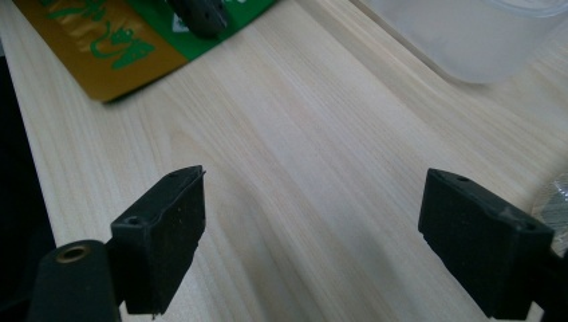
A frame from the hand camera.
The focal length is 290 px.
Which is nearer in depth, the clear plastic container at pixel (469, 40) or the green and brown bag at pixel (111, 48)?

the clear plastic container

